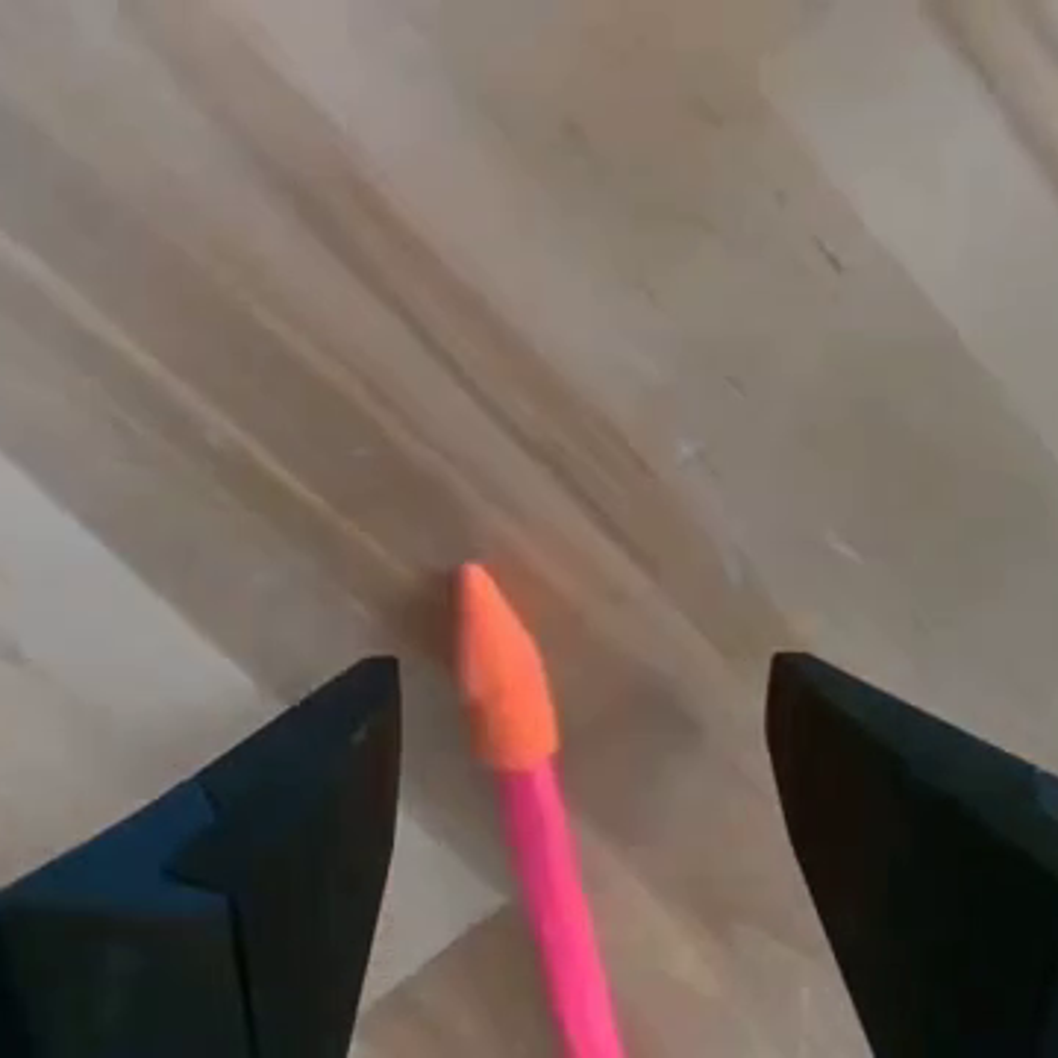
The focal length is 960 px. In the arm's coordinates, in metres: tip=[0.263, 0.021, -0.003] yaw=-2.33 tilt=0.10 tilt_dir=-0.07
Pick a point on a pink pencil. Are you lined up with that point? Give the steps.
Pink pencil: at (533, 792)
Where the gripper would land: (598, 661)
Offset right in the picture ~ -0.008 m
Offset up in the picture ~ -0.017 m
Picture right, in the arm's axes = (cos(yaw), sin(yaw)) = (cos(-2.33), sin(-2.33)) = (-0.688, -0.725)
Picture up, in the arm's axes = (-sin(yaw), cos(yaw)) = (0.725, -0.688)
Move = offset right * picture right + offset up * picture up = -0.008 * (-0.688, -0.725) + (-0.017) * (0.725, -0.688) = (-0.007, 0.017) m
Target = tip + move = (0.263, 0.021) + (-0.007, 0.017) = (0.256, 0.038) m
Length of the move = sqrt((-0.007)**2 + 0.017**2) = 0.018 m
Lined up (within 0.02 m)? 0.018 < 0.02, so yes
